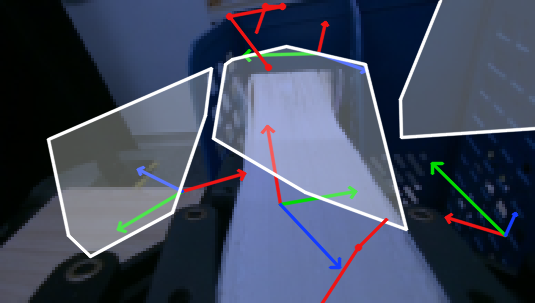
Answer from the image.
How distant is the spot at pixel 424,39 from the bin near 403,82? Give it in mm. approximately 32 mm
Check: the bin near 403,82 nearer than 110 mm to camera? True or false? false
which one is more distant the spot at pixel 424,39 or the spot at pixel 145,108 the spot at pixel 145,108
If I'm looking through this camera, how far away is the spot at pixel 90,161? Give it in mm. approximately 1501 mm
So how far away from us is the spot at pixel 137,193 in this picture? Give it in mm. approximately 492 mm
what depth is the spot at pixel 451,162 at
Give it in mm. approximately 231 mm
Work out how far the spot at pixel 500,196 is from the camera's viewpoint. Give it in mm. approximately 164 mm
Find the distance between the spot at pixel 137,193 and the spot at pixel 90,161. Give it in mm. approximately 1254 mm
